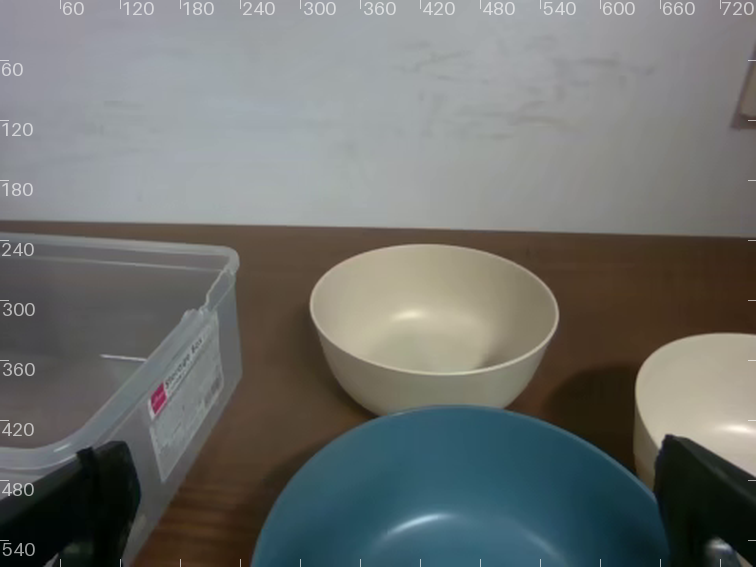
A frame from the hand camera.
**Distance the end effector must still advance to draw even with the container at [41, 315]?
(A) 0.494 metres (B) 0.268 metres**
(B)

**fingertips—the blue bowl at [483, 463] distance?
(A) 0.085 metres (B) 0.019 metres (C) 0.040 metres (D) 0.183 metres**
(D)

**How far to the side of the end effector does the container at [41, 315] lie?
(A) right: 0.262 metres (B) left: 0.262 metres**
(B)

